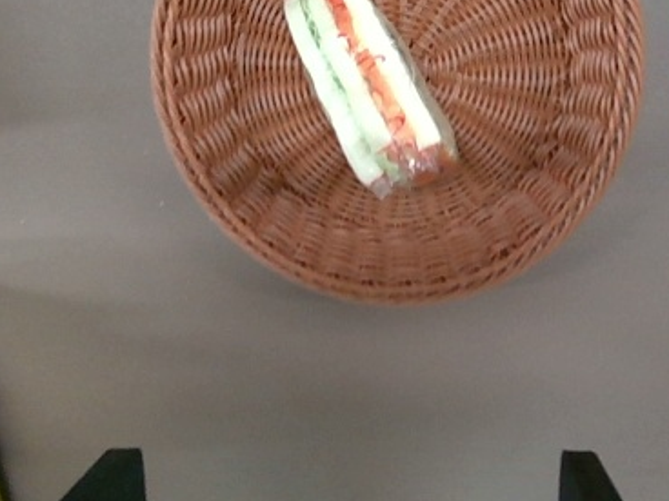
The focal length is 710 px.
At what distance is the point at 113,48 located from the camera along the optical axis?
48.7 centimetres

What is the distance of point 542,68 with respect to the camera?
442mm

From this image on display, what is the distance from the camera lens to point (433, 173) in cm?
35.8

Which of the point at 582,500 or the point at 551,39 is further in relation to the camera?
the point at 551,39

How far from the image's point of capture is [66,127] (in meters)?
0.51

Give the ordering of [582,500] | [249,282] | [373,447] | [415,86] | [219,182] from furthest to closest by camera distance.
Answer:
1. [373,447]
2. [249,282]
3. [219,182]
4. [415,86]
5. [582,500]

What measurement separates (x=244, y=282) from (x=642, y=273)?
293 mm

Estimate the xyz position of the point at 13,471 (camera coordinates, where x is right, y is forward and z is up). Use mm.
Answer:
(-263, 617, -183)

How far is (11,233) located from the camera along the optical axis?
0.54 meters

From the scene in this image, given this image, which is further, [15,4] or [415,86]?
[15,4]

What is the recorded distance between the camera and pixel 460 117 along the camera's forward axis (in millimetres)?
458

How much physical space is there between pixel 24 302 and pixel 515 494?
41.5cm

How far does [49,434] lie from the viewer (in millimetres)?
601

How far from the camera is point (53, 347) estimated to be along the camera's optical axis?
1.880 ft

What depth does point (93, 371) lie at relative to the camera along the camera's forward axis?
1.889 ft

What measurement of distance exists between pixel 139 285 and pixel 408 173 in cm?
27.1

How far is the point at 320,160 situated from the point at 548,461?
0.30 metres

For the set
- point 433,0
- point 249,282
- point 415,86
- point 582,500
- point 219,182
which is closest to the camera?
point 582,500

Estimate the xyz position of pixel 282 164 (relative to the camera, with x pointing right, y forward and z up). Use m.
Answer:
(-0.034, 0.487, 0.059)

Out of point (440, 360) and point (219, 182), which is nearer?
point (219, 182)

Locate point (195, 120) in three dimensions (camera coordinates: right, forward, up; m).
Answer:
(-0.086, 0.452, 0.082)

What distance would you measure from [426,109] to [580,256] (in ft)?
0.67
